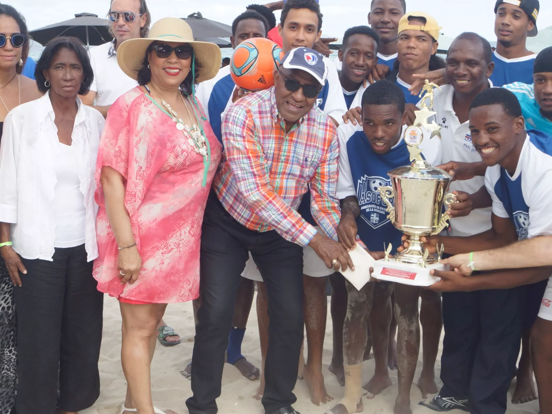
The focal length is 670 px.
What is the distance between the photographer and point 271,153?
159 inches

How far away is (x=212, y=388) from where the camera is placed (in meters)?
4.18

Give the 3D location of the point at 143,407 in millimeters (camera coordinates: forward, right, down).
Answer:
(4021, -793, 1202)

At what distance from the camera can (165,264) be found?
386 centimetres

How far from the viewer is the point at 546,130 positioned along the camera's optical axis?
13.2ft

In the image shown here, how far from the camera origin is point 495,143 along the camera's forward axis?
3.55 m

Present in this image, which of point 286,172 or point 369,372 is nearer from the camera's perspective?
point 286,172

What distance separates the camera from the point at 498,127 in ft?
11.5

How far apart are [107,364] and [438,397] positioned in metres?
2.59

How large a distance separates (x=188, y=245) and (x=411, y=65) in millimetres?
1942

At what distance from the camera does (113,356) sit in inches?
218

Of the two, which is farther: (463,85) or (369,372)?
(369,372)

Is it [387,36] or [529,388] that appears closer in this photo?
[529,388]

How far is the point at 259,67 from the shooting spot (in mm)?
4219

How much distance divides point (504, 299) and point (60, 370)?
2756 millimetres

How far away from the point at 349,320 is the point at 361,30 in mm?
2018

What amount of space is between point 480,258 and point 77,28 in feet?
42.5

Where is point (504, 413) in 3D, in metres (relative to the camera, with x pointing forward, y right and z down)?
(4.10, 1.43, 1.29)

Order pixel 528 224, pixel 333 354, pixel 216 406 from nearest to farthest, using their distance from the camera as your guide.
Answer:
pixel 528 224 < pixel 216 406 < pixel 333 354

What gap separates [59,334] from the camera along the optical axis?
398cm

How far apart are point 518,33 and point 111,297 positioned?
476 cm

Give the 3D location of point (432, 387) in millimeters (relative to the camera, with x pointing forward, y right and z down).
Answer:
(4767, 1134, 1307)

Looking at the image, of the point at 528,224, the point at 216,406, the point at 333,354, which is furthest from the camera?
the point at 333,354
